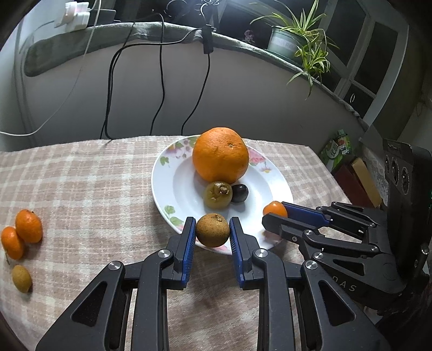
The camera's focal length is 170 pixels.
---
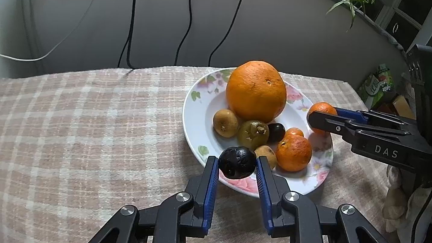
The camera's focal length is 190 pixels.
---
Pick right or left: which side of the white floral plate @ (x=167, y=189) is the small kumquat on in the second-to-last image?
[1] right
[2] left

1

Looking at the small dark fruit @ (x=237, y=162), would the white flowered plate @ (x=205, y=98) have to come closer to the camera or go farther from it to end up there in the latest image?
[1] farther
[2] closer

2

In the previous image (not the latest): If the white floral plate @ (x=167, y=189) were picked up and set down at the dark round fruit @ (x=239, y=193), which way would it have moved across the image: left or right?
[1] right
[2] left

1

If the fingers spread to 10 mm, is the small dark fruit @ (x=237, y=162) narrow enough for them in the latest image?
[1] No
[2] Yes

1

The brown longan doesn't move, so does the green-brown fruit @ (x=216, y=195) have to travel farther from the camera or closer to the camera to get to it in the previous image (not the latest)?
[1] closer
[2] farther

1

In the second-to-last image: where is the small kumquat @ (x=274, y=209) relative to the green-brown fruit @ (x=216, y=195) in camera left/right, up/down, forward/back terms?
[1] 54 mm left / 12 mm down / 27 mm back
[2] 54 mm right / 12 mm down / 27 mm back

2

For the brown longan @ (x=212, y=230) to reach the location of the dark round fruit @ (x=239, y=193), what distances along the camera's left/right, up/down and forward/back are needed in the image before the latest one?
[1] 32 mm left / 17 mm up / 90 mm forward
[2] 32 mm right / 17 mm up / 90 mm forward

2

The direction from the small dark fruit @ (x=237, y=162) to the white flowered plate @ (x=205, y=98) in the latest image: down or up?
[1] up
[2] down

1

